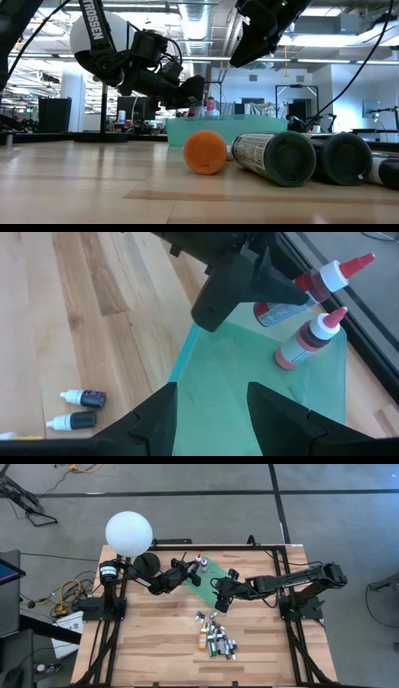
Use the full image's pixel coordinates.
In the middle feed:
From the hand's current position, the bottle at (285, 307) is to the right.
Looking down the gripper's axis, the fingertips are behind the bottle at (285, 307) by 149 millimeters.
